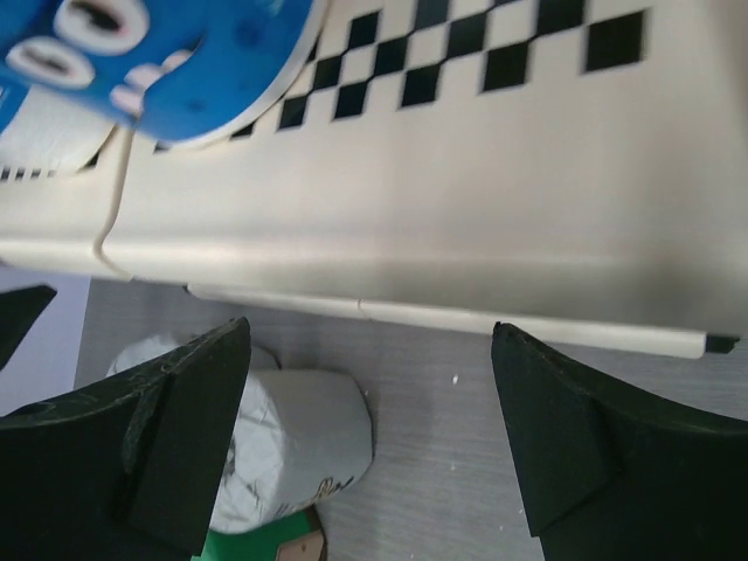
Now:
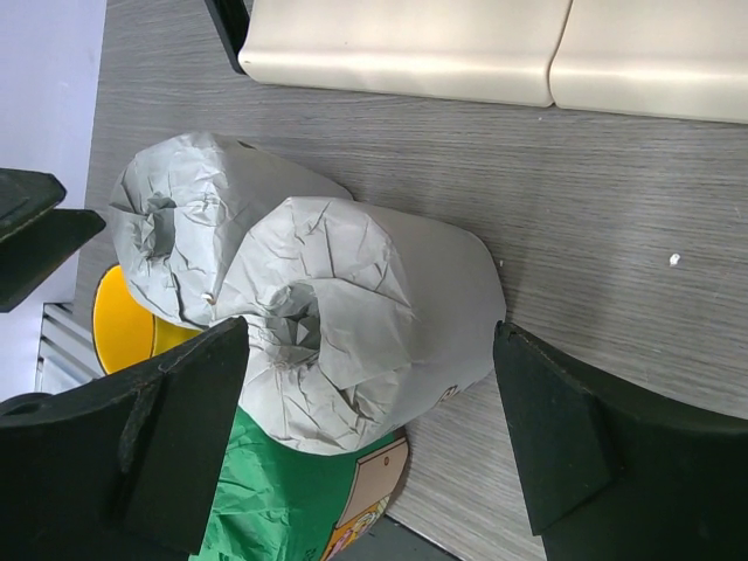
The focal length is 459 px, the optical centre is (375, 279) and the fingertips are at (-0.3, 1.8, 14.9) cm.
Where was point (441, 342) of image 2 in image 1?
[310, 448]
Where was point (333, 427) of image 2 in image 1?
[245, 510]
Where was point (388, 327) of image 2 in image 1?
[269, 442]
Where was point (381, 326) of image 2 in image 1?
[265, 442]
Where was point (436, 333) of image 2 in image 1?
[301, 443]
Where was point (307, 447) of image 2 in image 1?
[232, 527]
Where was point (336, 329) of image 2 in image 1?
[241, 447]
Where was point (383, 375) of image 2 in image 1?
[269, 471]
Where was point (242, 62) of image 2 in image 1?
[190, 288]
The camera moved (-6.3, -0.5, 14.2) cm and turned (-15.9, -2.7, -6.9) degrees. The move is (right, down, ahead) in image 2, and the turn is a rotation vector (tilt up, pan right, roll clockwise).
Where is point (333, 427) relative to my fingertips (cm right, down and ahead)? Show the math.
Same point in image 1: (245, 510)
Lens distortion: small
Corrected for the turn = (245, 510) rotated by (15.9, 2.7, 6.9) degrees = (261, 351)
Shift in y = 351 - 427 = -76 px
Pixels from centre = 351 - 279 = 72 px
Depth = (focal length * move down - pixels from centre * move ahead) / shift = (459 * (-0.5) - 72 * 14.2) / (-76) = (-229.5 - 1022.4) / (-76) = -1251.9 / (-76) = 16.5 cm
Right of the camera = (x - centre x) * depth / focal length = (333 - 375) * 16.5 / 459 = -1.5 cm
Down from the camera = (y - centre y) * depth / focal length = (427 - 279) * 16.5 / 459 = 5.3 cm
From the fingertips = (right, down, depth) - fingertips = (-1.5, 5.3, 16.5) - (-0.3, 1.8, 14.9) = (-1.2, 3.5, 1.6) cm
Is that point where the fingertips would close? no
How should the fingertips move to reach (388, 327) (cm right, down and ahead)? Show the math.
Same point in image 1: (269, 442)
Lens distortion: small
Corrected for the turn = (269, 442) rotated by (15.9, 2.7, 6.9) degrees = (286, 296)
Shift in x = 286 - 388 = -102 px
Pixels from centre = 286 - 375 = -89 px
Depth = (focal length * move right - pixels from centre * move ahead) / shift = (459 * (-6.3) - (-89) * 14.2) / (-102) = (-2891.7 - (-1263.8)) / (-102) = -1627.9 / (-102) = 16.0 cm
Right of the camera = (x - centre x) * depth / focal length = (388 - 375) * 16.0 / 459 = 0.5 cm
Down from the camera = (y - centre y) * depth / focal length = (327 - 279) * 16.0 / 459 = 1.7 cm
From the fingertips = (right, down, depth) - fingertips = (0.5, 1.7, 16.0) - (-0.3, 1.8, 14.9) = (0.8, -0.1, 1.1) cm
Is that point where the fingertips would close? maybe
